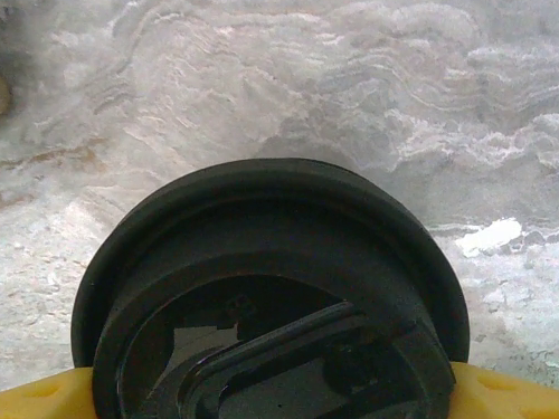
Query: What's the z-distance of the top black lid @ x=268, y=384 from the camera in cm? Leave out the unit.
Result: 8.2
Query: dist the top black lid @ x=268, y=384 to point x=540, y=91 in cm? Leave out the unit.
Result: 13.5
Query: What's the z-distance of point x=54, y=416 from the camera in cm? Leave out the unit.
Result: 6.9
